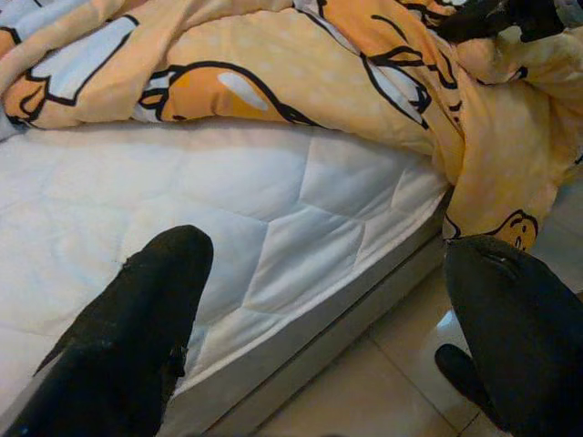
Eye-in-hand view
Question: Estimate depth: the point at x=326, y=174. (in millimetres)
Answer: It's roughly 348 mm from the lens.

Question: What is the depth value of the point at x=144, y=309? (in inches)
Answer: About 2.6 in.

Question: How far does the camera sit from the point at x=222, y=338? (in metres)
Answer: Roughly 0.351 m.

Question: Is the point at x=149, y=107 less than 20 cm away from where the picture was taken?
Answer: No.

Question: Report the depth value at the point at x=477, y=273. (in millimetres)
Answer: 84 mm, roughly.

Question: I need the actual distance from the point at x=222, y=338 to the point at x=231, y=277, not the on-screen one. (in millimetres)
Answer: That's roughly 64 mm.

